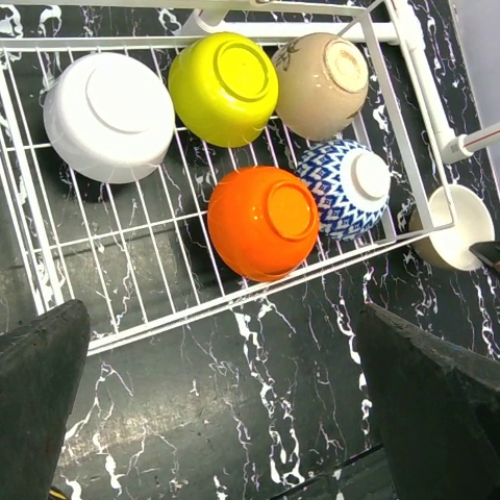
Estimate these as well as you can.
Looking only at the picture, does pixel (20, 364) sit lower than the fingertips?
Yep

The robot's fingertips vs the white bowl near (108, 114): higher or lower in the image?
Lower

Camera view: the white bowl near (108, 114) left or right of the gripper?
left

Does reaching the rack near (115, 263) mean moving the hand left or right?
left

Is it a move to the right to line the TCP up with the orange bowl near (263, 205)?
Yep

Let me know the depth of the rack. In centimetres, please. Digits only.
42.7

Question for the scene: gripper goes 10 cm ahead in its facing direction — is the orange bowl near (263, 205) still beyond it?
Yep

